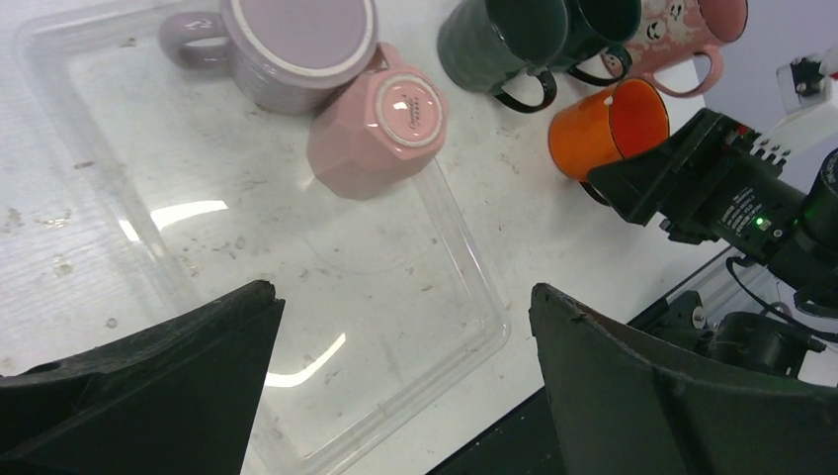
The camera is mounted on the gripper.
### To keep a tool well away from the pale pink faceted mug @ [377, 139], on which side of the glossy orange ceramic mug @ [612, 126] should it wait, left or right in the image? Format: JSON
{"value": "right"}

### The arm nudges the lilac mug @ [297, 48] directly toward the glossy orange ceramic mug @ [612, 126]. In which image direction does the lilac mug @ [297, 48] move, right or left? Format: JSON
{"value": "right"}

### If the deep green mug @ [603, 19] tows the pale pink faceted mug @ [377, 139] behind it, which way is the pair heading in the image, right or left? Format: JSON
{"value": "right"}

### Answer false or true: the deep green mug @ [603, 19] is to the right of the lilac mug @ [297, 48]. Format: JSON
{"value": "true"}

